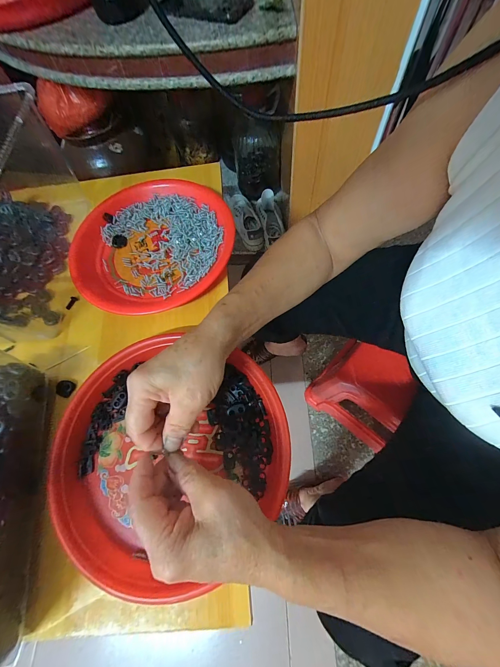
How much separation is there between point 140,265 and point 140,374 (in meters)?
0.227

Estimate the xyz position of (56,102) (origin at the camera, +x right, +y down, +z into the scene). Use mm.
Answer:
(-492, -587, 661)

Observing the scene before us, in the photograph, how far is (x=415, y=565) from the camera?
0.193 m

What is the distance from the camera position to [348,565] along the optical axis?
186mm

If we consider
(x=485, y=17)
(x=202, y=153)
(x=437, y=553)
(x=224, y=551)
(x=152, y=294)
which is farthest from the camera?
(x=202, y=153)

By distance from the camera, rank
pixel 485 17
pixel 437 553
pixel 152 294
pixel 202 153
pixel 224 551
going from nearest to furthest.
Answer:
pixel 224 551
pixel 437 553
pixel 152 294
pixel 485 17
pixel 202 153

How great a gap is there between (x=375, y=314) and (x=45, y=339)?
1.520ft

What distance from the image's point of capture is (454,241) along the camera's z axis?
205 mm

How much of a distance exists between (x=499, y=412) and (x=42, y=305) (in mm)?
510

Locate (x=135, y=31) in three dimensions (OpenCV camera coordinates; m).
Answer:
(-0.191, -0.504, 0.435)

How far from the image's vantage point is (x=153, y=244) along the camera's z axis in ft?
1.256

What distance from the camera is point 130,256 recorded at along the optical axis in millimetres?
377

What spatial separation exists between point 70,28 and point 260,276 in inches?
22.98

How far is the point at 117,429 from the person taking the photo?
29.3 centimetres

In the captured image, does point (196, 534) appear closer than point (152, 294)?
Yes

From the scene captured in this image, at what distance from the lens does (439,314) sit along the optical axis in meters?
0.233

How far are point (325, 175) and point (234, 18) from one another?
0.317 m

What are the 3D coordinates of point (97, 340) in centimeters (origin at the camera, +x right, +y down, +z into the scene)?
(-20.2, 0.9, 34.5)

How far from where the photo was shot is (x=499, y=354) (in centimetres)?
19.4

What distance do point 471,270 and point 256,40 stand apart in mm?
547

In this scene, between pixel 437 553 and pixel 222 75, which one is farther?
pixel 222 75

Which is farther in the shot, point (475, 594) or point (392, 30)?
point (392, 30)

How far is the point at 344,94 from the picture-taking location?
0.474 metres
